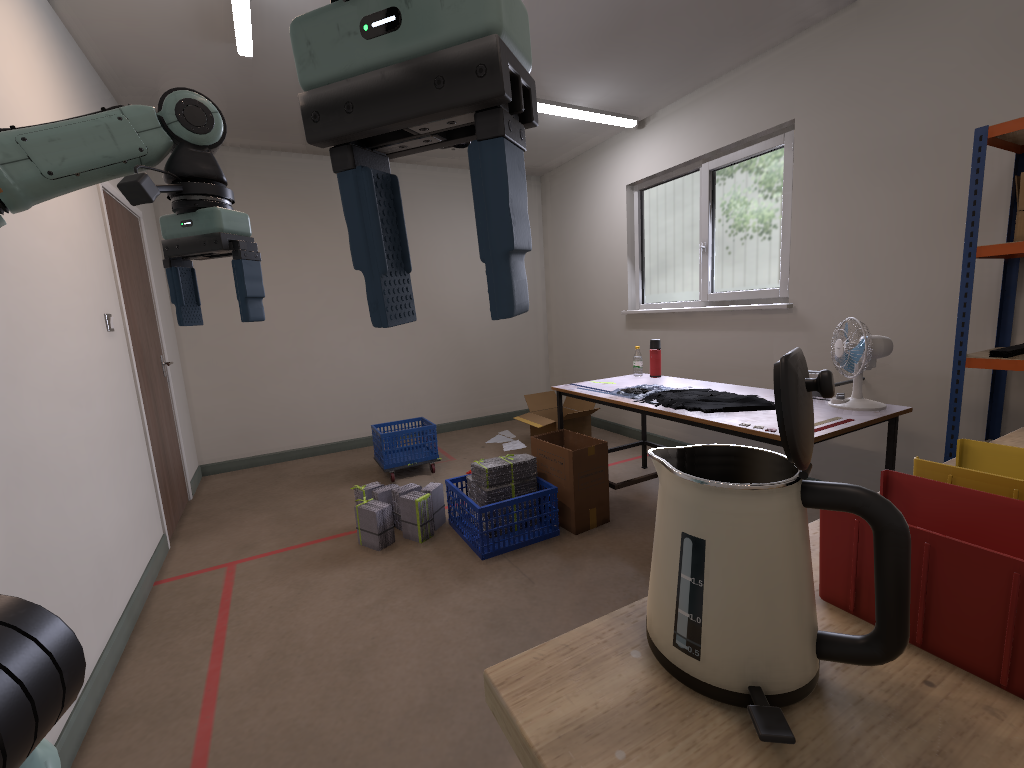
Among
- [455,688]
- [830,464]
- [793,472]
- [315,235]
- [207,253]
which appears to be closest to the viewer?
[793,472]

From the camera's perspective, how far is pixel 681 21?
241.9cm

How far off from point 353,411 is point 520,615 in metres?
3.068

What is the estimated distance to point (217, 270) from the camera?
3.773 m

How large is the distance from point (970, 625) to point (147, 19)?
3381 mm

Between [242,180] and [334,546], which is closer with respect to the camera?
[334,546]

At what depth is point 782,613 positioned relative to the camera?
38.2cm

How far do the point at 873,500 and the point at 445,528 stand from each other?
2.518 metres

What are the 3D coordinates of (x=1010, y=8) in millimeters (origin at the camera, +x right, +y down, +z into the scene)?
(2060, -1552, 1879)

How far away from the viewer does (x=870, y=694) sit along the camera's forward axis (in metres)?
0.399

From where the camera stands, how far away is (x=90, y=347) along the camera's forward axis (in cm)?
193.4

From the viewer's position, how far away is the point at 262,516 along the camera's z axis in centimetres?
299.0

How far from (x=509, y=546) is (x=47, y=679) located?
220.6cm

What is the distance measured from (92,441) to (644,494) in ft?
9.320

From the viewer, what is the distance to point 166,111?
0.505 meters

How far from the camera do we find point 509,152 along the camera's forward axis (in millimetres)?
191

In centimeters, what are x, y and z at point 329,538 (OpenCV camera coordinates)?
(-105.6, 89.4, 262.9)

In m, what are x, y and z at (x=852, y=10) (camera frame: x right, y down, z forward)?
(1.763, -1.933, 2.353)

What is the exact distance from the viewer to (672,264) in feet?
19.013

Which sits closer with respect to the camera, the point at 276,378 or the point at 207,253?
the point at 207,253

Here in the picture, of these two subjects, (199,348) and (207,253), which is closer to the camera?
(207,253)

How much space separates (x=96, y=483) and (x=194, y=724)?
1.006 meters

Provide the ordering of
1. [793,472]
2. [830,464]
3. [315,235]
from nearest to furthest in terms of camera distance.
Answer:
[793,472]
[830,464]
[315,235]
